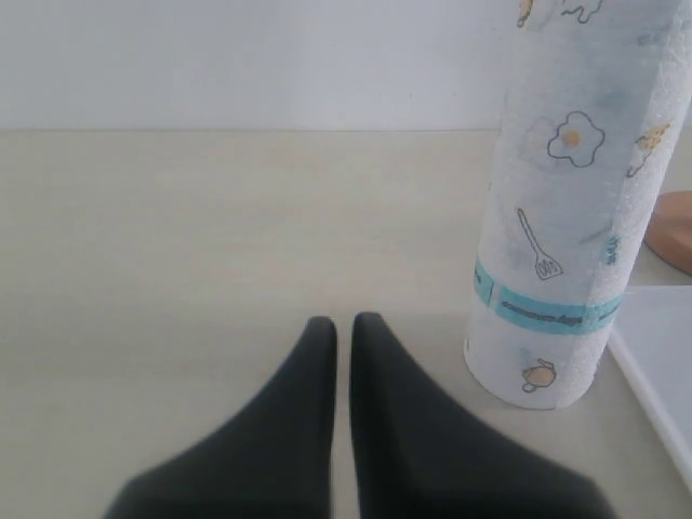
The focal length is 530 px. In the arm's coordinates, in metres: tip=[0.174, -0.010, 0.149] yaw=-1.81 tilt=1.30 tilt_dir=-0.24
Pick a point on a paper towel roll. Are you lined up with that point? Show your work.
Paper towel roll: at (597, 102)
Spot straight below the gripper: below the picture
Error right in the picture ≈ 0.104 m
Error up in the picture ≈ 0.136 m
Picture right, in the arm's axes = (cos(yaw), sin(yaw)) = (cos(-1.81), sin(-1.81)) = (-0.237, -0.972)
Picture up, in the arm's axes = (-sin(yaw), cos(yaw)) = (0.972, -0.237)
Move = error right × picture right + error up × picture up = 0.104 × (-0.237, -0.972) + 0.136 × (0.972, -0.237) = (0.108, -0.133) m
Goal = tip + move = (0.174, -0.010) + (0.108, -0.133) = (0.282, -0.143) m
Distance to move = √(0.108² + (-0.133)²) = 0.171 m
Lined up (within 0.02 m)? 0.171 ≥ 0.02, so no
